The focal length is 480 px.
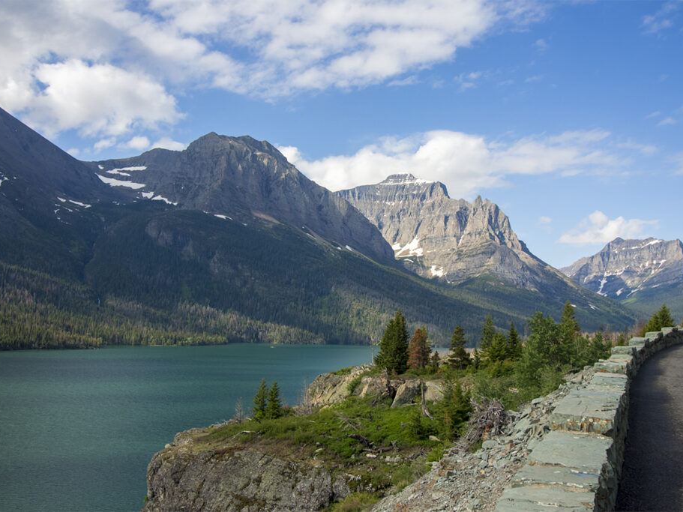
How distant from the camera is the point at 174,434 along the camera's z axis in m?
67.4

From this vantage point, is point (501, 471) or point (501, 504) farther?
point (501, 471)

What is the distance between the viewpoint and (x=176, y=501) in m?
36.4

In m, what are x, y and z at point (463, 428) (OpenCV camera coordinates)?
(6.36, 8.98, 24.83)

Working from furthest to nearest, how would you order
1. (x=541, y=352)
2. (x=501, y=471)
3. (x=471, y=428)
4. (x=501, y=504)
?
(x=541, y=352) > (x=471, y=428) > (x=501, y=471) > (x=501, y=504)

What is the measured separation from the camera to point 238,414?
6297cm

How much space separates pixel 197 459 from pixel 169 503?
11.8 feet

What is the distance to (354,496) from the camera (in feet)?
93.4

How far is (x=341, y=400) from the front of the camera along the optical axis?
48985mm

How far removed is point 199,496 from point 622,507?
34569mm

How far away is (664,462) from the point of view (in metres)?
9.76

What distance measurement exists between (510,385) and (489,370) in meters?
12.4

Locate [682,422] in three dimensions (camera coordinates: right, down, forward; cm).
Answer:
(875, 428, 1217)

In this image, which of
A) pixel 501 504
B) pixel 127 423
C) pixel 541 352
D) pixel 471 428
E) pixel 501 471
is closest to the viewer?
pixel 501 504

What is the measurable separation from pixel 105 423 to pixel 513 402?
6945cm

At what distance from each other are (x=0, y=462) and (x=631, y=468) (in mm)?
66734

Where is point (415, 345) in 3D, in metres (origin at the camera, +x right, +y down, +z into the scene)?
(9.13, 11.02, 58.76)

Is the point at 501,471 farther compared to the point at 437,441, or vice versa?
the point at 437,441

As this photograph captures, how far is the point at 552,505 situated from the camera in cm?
647

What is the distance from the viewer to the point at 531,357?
31147mm

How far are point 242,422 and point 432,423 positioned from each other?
2132 centimetres

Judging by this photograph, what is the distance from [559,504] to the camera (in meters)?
6.48

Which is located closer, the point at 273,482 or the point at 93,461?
the point at 273,482
